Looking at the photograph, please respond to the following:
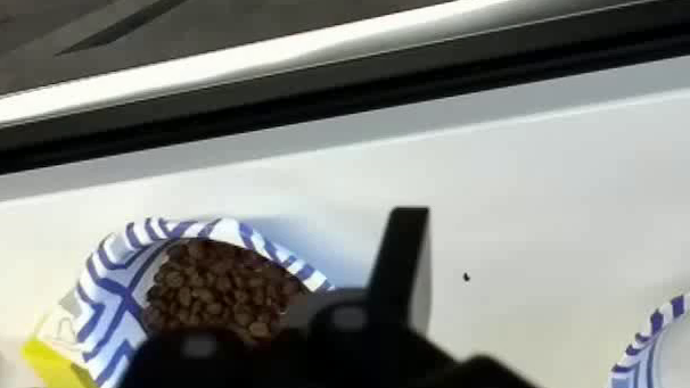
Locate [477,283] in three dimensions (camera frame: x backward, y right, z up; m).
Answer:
(-0.396, 0.063, -0.043)

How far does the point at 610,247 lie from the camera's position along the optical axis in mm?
363

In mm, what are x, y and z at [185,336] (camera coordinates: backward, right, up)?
(-113, -20, -18)

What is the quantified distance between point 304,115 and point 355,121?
5.4 centimetres

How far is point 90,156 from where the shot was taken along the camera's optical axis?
50.7cm

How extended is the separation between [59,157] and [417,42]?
23.2cm

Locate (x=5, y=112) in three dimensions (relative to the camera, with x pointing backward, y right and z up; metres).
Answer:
(-0.500, -0.184, 0.046)

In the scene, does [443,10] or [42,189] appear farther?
[42,189]

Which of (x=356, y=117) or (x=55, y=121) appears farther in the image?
(x=55, y=121)

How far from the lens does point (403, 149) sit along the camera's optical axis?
373 millimetres

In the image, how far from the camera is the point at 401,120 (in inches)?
14.90

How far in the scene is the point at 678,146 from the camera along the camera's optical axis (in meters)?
0.329

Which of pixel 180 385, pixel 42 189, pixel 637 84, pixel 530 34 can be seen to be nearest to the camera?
pixel 180 385

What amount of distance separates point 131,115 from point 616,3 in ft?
0.872

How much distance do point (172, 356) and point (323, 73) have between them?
0.325 meters

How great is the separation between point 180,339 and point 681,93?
0.263 m

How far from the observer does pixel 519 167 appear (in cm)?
35.9

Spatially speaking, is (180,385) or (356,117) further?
(356,117)

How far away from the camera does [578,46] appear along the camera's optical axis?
14.65 inches

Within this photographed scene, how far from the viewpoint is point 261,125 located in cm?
44.5

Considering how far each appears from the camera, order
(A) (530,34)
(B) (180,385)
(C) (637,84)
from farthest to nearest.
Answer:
1. (A) (530,34)
2. (C) (637,84)
3. (B) (180,385)

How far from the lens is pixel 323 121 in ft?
1.323

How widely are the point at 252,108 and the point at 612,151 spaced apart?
7.77 inches
